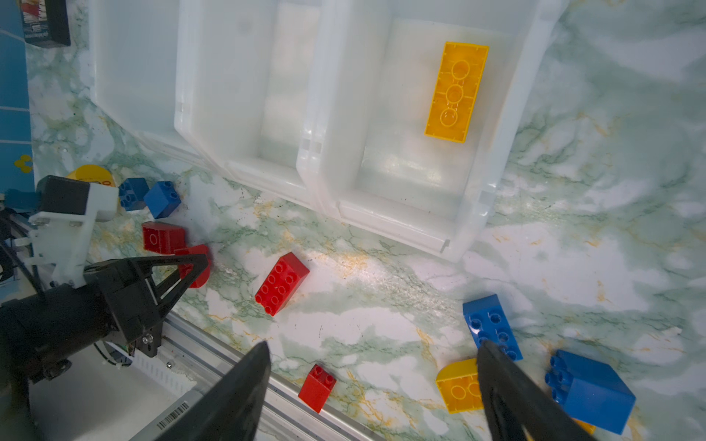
**Measuring horizontal pixel position from the image's left edge, is the blue block at [486, 320] farther from that edge than the red lego at [285, 278]?**
yes

**With zero at the image's left edge, would a horizontal ruler reading at the red lego at [285, 278] exceed one at the yellow lego at [464, 57]?**
no

**If a banner gradually covered the image from the top down, which of the yellow lego at [464, 57] or the red lego at [285, 278] would be hidden first?**
the yellow lego

